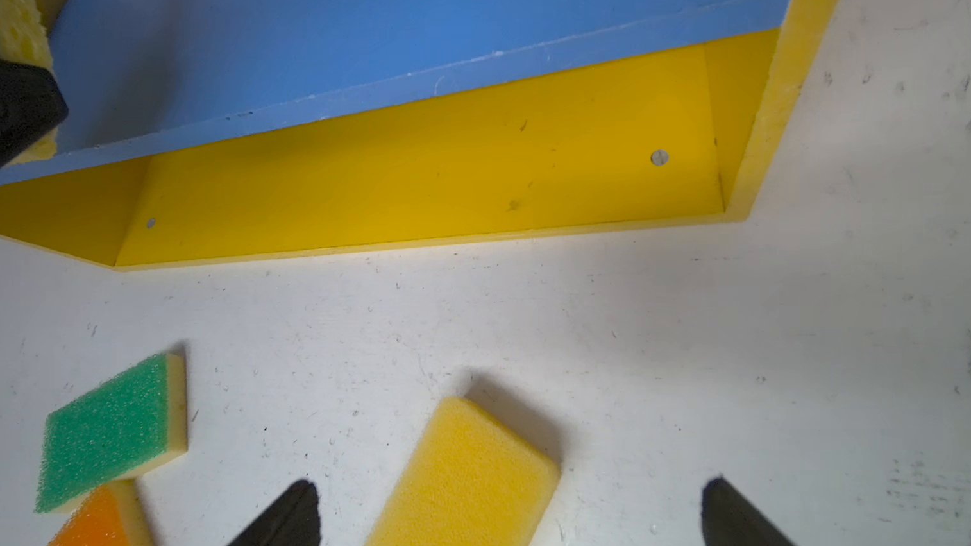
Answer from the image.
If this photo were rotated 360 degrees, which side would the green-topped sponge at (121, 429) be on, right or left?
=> Left
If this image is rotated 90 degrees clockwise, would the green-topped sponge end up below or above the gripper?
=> Above
